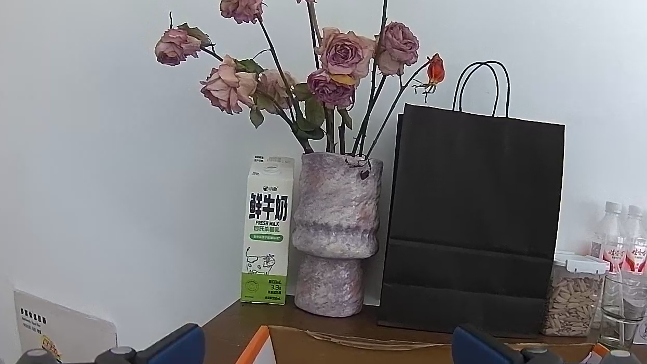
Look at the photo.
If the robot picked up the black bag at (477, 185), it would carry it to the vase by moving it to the left in the frame.
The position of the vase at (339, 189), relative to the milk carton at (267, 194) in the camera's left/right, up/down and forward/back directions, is 108 mm to the right, 2 mm up and 45 mm back.
